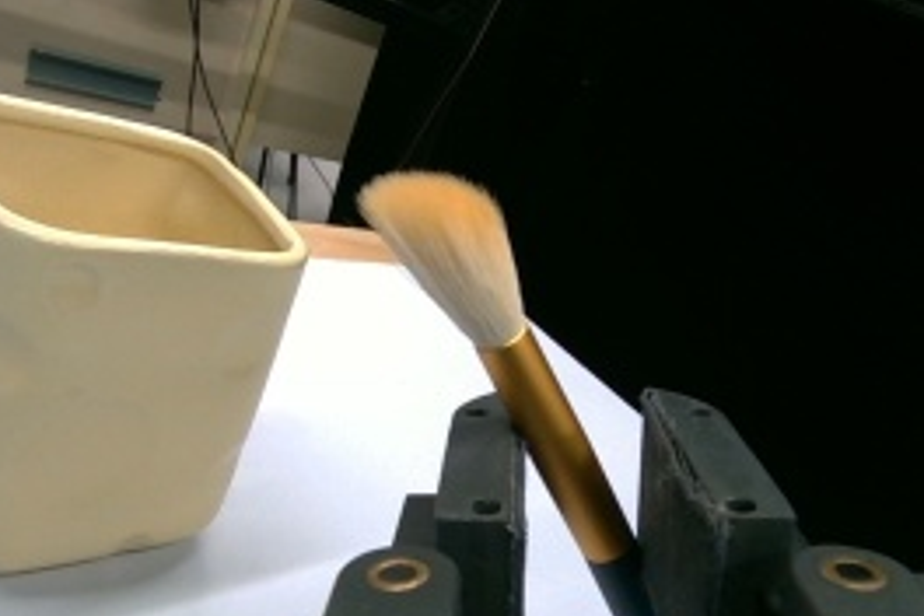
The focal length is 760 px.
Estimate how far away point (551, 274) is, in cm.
147.6
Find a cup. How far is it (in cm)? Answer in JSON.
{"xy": [103, 260], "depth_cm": 16.5}
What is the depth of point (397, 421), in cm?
36.7
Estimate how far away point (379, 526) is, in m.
0.300
